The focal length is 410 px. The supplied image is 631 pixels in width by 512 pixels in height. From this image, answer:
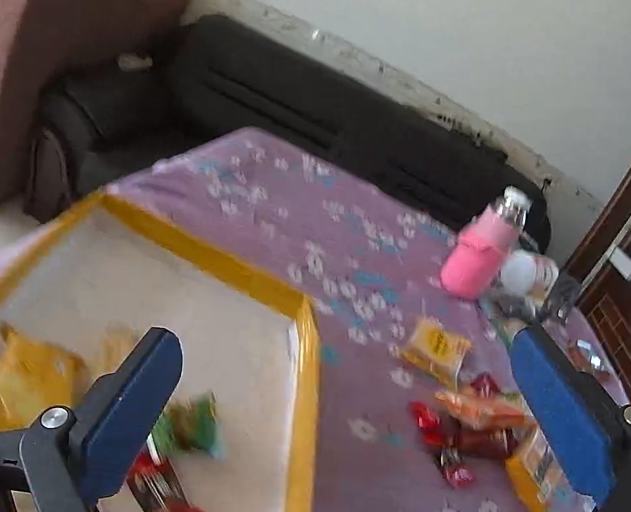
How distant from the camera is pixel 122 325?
11.20 inches

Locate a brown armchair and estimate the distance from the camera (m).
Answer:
[17, 59], 0.867 m

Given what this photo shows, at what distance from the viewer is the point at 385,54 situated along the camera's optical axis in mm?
1619

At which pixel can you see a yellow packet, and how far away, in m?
[435,348], 0.439 m

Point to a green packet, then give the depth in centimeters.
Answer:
[191, 424], 22.3 centimeters

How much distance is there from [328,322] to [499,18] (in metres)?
1.718

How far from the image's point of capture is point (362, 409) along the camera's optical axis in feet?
1.135

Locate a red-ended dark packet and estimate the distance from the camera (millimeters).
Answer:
[168, 496], 193 millimeters

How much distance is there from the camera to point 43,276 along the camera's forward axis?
10.29 inches

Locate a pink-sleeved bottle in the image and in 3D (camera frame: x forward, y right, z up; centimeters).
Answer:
(478, 259), at (58.3, 24.6, -0.9)

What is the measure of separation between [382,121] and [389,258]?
3.563 feet

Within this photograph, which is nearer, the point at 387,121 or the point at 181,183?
the point at 181,183

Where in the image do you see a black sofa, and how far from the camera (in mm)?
[267, 112], 1521 mm

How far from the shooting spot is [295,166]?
0.739 meters

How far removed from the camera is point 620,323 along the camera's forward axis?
115.6 centimetres

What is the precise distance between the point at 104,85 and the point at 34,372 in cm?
132.1

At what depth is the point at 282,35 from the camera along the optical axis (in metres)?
1.629

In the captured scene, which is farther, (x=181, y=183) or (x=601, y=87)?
(x=601, y=87)

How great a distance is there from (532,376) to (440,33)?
1.824 metres

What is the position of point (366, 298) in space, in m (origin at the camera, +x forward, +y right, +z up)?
(0.487, 0.061, -0.052)

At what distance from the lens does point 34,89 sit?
1017 mm

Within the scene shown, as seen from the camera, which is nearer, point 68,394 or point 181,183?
point 68,394

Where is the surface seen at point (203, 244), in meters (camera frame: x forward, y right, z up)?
(0.357, -0.101, 0.009)
